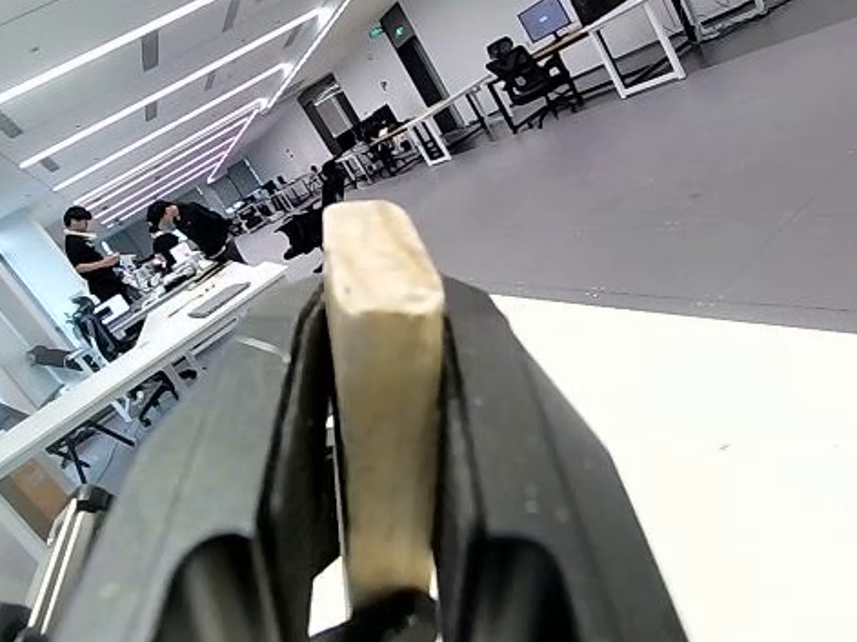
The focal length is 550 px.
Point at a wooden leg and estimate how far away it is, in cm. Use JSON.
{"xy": [383, 331], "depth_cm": 6.8}
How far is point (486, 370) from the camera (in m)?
0.067
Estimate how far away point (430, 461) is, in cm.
7.5
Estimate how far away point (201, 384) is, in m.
0.067
